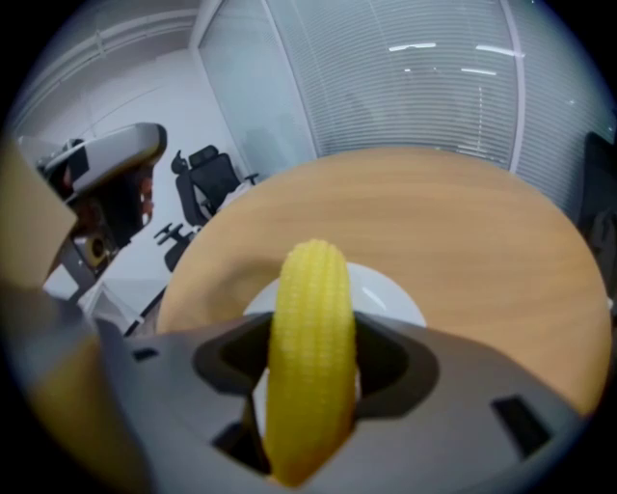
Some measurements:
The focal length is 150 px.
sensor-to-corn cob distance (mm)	70
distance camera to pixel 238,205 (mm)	431
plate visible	Yes
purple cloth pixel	Not in the image
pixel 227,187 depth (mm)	1519
